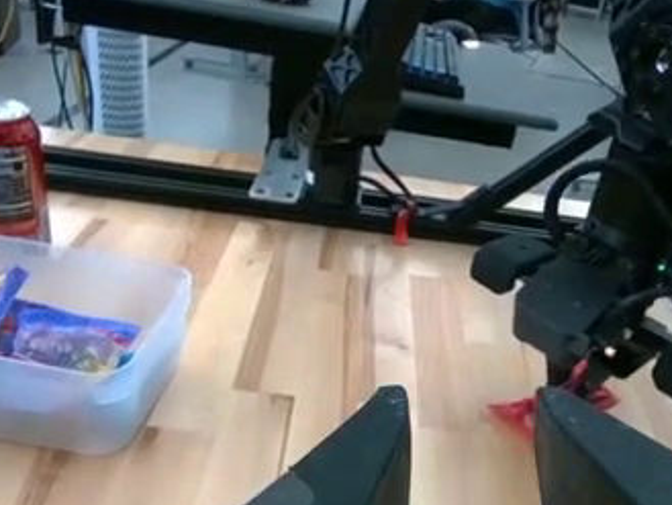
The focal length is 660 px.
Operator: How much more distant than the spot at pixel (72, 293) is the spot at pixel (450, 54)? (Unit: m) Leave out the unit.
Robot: 0.707
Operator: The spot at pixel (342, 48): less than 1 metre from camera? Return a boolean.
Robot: true
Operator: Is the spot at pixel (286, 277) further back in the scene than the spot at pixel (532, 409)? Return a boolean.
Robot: true
